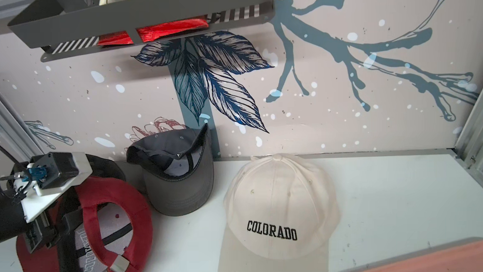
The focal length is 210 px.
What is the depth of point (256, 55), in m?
0.47
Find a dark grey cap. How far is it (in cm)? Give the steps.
Pixel: (173, 154)
Opposite edges: (165, 131), (180, 215)
Span in pixels = sqrt((180 - 165)^2 + (215 - 131)^2) = 85 px
Real span ≈ 20.8 cm
Distance = focal length * real span / span in pixels = 210 * 20.8 / 85 = 51.4 cm
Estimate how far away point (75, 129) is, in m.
0.65
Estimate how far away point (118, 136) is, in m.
0.64
